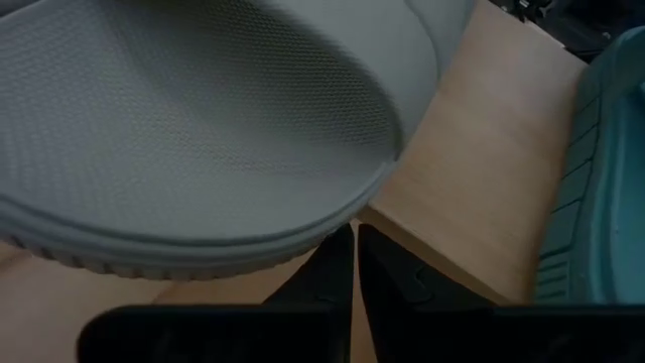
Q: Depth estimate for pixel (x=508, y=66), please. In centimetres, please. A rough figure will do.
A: Approximately 19 cm.
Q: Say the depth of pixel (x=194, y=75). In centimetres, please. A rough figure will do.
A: Pixel (x=194, y=75) sits about 8 cm away.
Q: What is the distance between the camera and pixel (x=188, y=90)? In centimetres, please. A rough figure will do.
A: About 8 cm.
